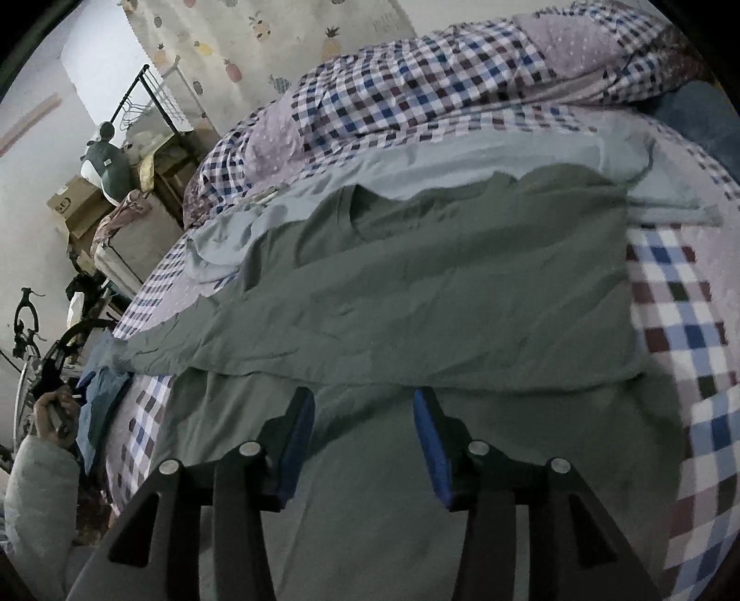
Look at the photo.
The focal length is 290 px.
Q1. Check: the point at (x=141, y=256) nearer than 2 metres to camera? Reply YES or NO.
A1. YES

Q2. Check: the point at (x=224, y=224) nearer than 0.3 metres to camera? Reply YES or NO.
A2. NO

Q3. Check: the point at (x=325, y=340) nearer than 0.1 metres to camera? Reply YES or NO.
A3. NO

